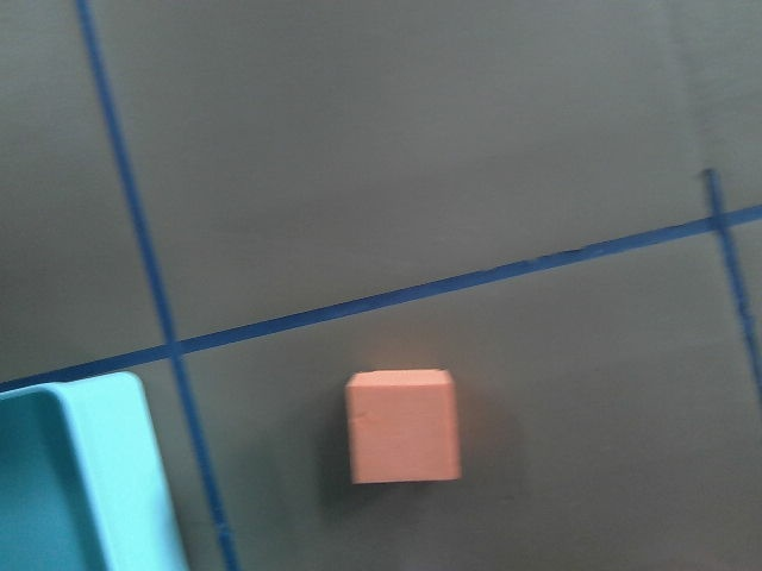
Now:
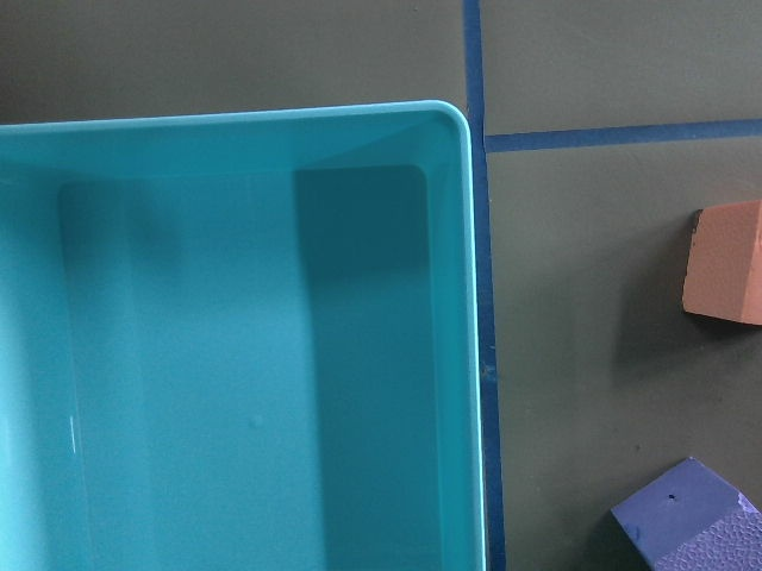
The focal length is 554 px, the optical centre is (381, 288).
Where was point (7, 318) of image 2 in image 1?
out of view
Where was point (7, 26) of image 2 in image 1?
out of view
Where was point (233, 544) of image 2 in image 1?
out of view
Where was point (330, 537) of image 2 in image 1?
out of view
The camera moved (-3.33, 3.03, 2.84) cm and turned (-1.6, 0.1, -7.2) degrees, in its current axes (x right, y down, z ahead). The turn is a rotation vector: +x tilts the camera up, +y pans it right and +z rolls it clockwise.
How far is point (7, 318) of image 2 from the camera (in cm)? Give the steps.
Same point in image 1: out of view, so can't triangulate
Depth ≈ 30.3 cm
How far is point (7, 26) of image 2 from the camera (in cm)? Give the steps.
Same point in image 1: out of view, so can't triangulate
Depth ≈ 32.9 cm
